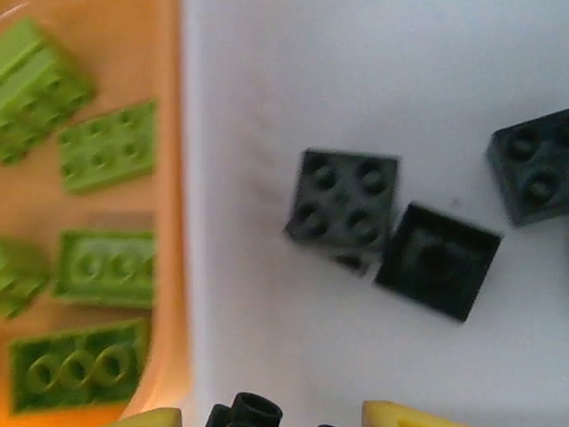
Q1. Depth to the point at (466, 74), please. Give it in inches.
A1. 8in.

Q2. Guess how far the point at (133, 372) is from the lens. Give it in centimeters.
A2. Approximately 19cm.

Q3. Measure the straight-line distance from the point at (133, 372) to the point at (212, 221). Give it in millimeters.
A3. Roughly 77mm in a straight line.

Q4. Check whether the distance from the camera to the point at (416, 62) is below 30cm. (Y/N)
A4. Y

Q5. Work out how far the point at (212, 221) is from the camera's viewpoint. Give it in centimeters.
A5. It's roughly 15cm from the lens.

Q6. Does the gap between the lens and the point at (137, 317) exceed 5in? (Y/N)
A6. Y

